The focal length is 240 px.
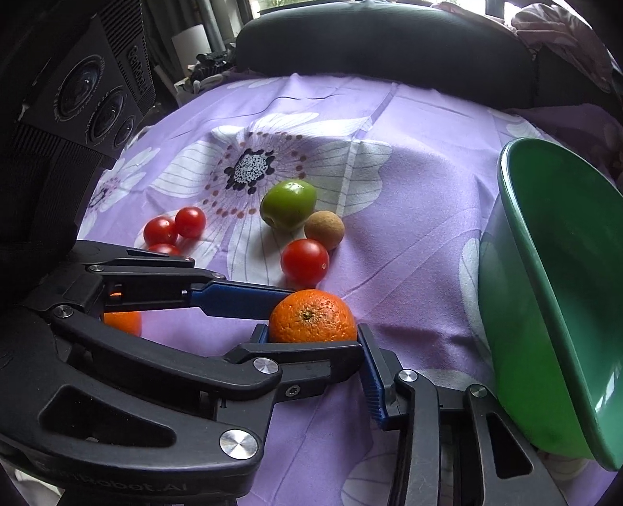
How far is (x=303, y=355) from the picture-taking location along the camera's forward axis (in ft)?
0.237

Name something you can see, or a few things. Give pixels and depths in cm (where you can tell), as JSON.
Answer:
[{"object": "cloth", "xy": [413, 212], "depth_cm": 14.0}, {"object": "bowl", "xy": [552, 292]}, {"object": "cherry tomato", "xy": [305, 261], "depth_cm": 13.3}]

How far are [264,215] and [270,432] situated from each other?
0.428ft

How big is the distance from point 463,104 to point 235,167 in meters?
0.371

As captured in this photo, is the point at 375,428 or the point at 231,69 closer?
the point at 375,428

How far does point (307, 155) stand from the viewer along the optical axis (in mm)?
195

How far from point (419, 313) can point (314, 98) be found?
347 millimetres

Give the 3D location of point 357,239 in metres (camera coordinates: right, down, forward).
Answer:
(0.029, -0.008, 0.150)

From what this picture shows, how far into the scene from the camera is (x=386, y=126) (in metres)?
0.230

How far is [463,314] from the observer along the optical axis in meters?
0.086

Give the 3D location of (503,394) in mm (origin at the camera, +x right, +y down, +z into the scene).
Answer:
(80, 57, 64)

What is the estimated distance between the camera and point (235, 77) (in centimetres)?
50.4

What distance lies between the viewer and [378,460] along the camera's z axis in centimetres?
6.7

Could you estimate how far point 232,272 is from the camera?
159 mm

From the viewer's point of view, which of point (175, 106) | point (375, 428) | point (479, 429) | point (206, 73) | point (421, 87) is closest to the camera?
point (479, 429)

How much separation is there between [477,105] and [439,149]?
9.31 inches

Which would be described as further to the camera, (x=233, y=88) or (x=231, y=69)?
(x=231, y=69)

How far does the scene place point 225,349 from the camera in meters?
0.122
